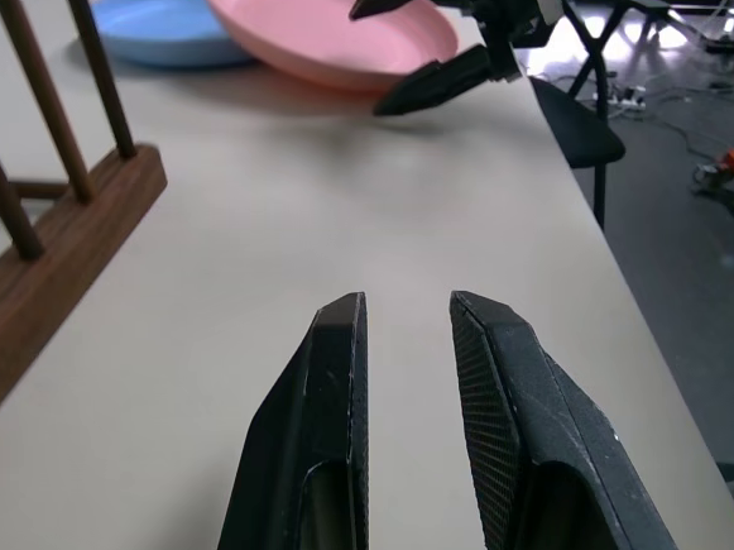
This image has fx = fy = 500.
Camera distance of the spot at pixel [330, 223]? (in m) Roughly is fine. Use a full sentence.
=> The distance between the lens and the spot at pixel [330, 223] is 0.23 m.
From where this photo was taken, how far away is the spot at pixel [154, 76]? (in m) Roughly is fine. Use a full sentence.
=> Judging by eye, the spot at pixel [154, 76] is 0.35 m from the camera.
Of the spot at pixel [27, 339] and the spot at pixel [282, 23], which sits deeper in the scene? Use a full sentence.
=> As for the spot at pixel [27, 339] and the spot at pixel [282, 23], the farther away is the spot at pixel [282, 23].
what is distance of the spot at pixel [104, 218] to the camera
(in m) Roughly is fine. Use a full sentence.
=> The z-distance from the camera to the spot at pixel [104, 218] is 0.20 m.
